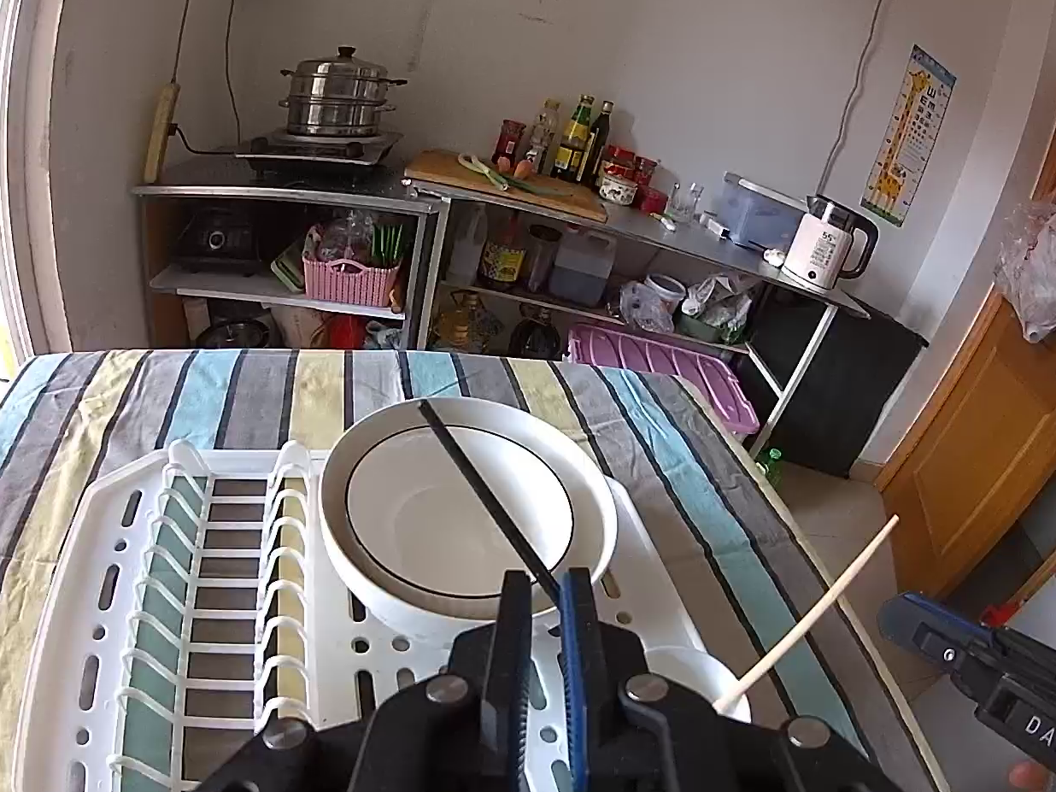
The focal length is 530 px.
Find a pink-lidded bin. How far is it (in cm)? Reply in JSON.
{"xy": [595, 345], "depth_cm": 146.7}
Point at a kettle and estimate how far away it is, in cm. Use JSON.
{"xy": [818, 253], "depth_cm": 110.8}
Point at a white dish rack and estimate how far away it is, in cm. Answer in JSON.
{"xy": [201, 611], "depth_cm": 23.9}
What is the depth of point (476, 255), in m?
1.373
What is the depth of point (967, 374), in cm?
148.9
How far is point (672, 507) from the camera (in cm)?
42.1
